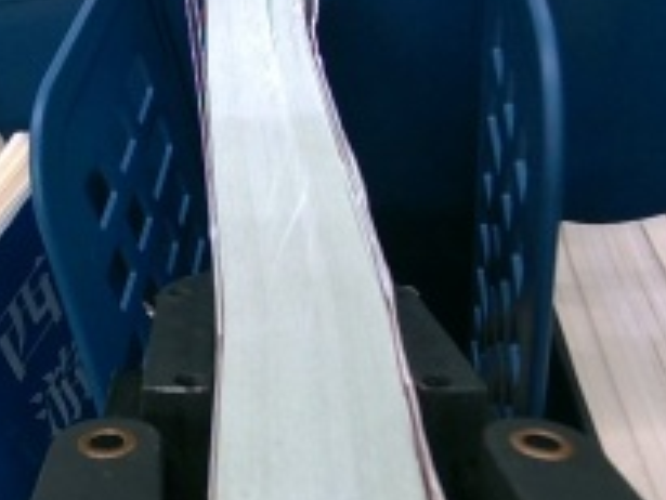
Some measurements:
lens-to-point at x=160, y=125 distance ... 0.180m
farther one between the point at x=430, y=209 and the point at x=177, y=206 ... the point at x=430, y=209
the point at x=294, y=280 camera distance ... 0.089m
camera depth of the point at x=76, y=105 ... 0.131m
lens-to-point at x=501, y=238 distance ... 0.164m
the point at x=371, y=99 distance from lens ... 0.199m
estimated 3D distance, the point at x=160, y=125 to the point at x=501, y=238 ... 0.088m
